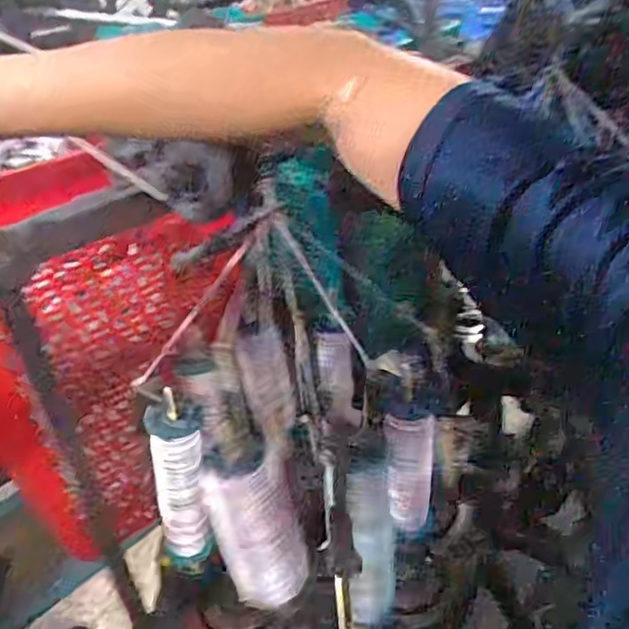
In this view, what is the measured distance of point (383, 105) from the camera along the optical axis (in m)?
0.305

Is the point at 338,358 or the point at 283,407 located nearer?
the point at 338,358

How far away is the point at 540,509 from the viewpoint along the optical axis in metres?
0.609

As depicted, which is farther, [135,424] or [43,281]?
[135,424]

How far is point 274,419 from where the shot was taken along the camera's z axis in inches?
27.30

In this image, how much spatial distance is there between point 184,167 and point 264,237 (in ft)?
0.260

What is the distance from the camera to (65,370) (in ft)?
2.117

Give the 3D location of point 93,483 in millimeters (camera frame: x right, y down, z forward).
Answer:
(-256, 196, 731)

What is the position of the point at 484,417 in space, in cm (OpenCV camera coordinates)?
(16.2, 9.8, 59.9)

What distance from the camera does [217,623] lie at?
0.544 metres

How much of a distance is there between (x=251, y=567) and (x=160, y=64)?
0.362 m

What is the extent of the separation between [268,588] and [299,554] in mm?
47

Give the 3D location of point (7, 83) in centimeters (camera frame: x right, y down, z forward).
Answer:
(-16.4, -12.3, 33.7)

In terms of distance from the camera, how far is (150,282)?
66.8 cm

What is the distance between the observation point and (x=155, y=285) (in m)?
0.674

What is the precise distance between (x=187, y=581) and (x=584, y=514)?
15.18 inches

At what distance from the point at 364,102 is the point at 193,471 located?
0.342 m

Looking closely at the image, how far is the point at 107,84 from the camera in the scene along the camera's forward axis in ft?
1.094

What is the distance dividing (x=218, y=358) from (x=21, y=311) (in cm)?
19.6

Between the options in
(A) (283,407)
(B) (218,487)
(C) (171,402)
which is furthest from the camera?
(A) (283,407)

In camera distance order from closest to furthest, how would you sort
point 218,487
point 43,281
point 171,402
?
1. point 218,487
2. point 171,402
3. point 43,281

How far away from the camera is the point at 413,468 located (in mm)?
524
